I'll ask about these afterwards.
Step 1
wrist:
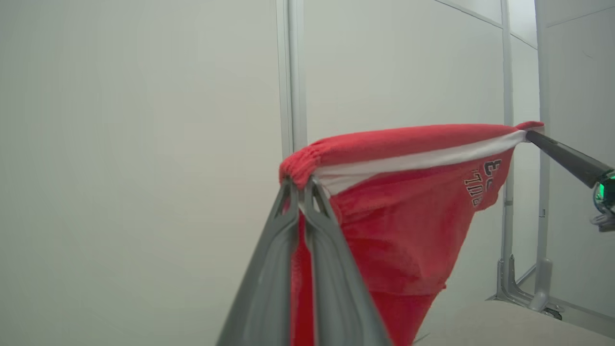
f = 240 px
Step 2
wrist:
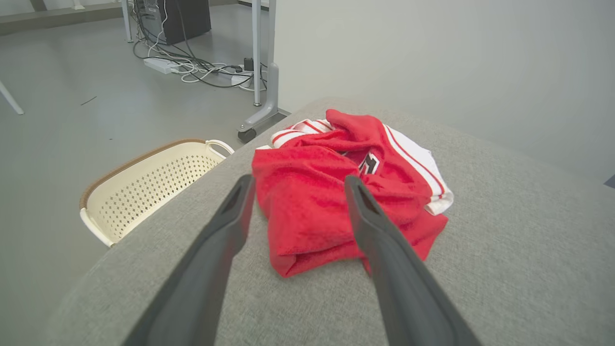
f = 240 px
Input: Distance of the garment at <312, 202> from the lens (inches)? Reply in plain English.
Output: The depth is 6.3 inches.
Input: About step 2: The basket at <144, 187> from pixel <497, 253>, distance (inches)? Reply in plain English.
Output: They're about 27.5 inches apart.
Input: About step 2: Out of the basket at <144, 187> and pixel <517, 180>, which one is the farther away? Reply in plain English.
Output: It would be the basket at <144, 187>.
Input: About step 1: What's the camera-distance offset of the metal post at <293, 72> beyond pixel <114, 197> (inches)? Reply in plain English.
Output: That's about 5.7 inches.
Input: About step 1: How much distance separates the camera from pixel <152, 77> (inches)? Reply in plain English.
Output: It's about 16.5 inches away.
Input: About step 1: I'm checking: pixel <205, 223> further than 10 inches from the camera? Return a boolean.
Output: True
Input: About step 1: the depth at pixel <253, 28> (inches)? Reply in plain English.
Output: Roughly 19.6 inches from the viewpoint.
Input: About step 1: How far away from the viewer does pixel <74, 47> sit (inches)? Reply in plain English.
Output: 14.3 inches.
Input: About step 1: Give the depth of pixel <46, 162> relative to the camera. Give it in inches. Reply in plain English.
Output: The camera is 14.1 inches from pixel <46, 162>.
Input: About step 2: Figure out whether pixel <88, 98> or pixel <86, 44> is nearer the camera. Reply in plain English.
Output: That's pixel <88, 98>.
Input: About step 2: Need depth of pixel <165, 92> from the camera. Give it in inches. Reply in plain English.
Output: Maybe 44.3 inches.
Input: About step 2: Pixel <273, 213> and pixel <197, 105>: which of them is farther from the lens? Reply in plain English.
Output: Pixel <197, 105>, by depth.
